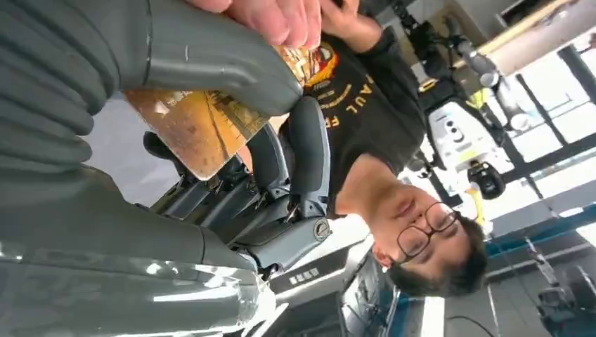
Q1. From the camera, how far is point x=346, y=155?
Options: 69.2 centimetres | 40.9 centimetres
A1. 69.2 centimetres

